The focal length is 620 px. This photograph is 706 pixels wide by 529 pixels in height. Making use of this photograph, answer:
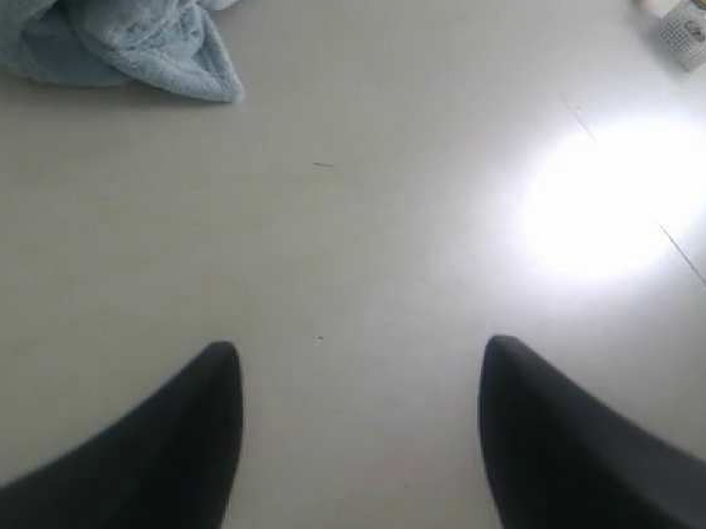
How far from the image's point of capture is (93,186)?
34.2cm

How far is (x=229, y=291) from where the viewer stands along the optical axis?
0.357 metres

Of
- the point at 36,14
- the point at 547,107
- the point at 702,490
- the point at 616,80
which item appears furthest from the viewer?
the point at 616,80

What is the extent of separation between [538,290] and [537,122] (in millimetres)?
260

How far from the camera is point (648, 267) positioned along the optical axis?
2.205 ft

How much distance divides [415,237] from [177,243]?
0.633ft

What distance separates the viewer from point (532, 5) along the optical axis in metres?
0.899

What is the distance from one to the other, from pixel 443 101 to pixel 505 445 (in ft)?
1.787

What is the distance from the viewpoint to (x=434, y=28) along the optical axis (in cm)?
68.5

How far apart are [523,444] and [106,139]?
1.079 feet

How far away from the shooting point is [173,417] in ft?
0.281

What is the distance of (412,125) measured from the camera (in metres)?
0.558

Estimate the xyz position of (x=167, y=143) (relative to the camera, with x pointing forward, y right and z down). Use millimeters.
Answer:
(387, -115, -75)

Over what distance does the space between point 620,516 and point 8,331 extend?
281 millimetres

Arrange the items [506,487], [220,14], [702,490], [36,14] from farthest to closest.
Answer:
[220,14] → [36,14] → [506,487] → [702,490]

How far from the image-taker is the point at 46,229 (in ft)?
1.032

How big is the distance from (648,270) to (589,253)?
0.324ft

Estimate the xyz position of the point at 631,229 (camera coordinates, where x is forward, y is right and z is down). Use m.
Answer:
(0.697, 0.310, -0.039)

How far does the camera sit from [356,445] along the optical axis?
0.354m

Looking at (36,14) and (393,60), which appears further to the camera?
(393,60)

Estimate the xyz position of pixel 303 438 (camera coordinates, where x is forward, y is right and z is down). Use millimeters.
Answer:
(338, -26, 92)

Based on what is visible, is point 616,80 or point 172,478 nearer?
point 172,478

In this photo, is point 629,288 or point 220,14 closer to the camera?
point 220,14
